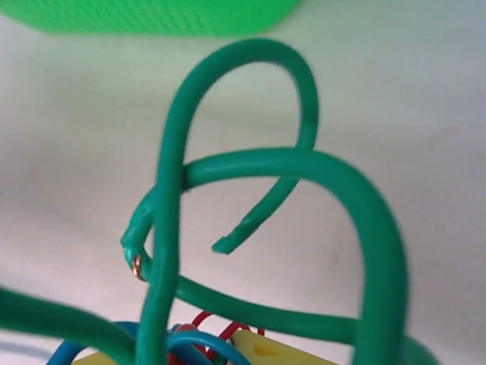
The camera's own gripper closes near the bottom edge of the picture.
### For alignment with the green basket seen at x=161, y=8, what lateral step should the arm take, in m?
left 0.022

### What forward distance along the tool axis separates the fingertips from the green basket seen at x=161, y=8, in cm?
14.0

